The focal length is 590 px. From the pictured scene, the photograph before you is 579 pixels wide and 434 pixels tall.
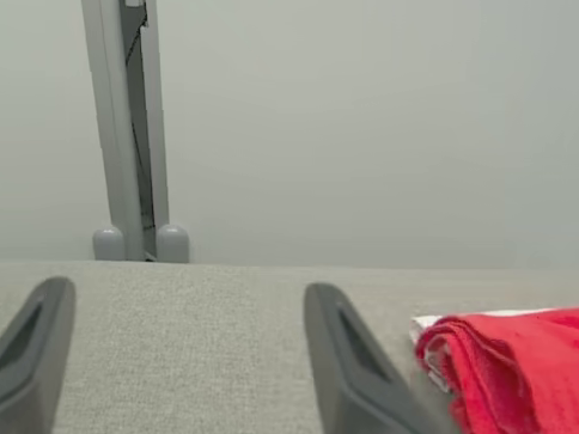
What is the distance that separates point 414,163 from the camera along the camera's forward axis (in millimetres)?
663

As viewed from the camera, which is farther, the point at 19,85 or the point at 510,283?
the point at 19,85

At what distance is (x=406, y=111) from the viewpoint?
2.102ft

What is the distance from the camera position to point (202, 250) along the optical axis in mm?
703

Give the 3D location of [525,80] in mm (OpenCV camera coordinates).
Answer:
(229, -134, 633)

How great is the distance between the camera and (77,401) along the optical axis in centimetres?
25.6

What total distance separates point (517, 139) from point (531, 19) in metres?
0.117

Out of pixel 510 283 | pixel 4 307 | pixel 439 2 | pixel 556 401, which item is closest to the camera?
pixel 556 401

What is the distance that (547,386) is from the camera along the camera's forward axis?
20.3 cm

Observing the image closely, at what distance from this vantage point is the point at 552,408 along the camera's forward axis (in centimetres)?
19.7

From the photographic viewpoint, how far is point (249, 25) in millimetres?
598

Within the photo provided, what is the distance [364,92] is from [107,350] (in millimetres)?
425

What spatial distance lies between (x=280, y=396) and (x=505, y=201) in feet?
1.603

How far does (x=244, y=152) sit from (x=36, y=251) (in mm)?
282

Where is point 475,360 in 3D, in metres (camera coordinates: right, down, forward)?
(0.070, 0.055, 0.233)

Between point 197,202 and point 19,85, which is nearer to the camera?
point 19,85

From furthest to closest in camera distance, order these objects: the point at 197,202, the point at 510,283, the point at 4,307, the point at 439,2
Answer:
the point at 197,202
the point at 439,2
the point at 510,283
the point at 4,307

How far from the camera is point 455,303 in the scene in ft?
1.195

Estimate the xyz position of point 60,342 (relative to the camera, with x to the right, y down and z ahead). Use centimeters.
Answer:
(-3.6, 2.0, 8.9)

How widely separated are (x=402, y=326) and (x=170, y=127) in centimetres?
39.3

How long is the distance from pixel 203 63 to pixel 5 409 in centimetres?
57.3

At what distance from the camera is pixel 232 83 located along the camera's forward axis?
621mm

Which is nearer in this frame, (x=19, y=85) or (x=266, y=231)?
(x=19, y=85)
